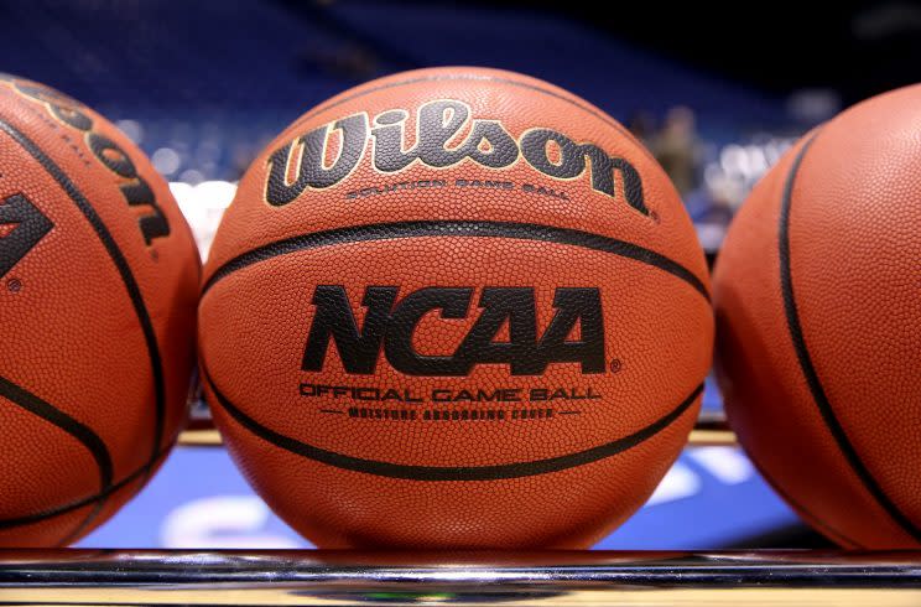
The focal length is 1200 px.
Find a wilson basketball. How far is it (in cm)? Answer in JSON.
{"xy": [456, 317], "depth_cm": 54.1}
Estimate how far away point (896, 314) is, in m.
0.566
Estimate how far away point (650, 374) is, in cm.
56.5
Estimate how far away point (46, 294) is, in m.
0.559
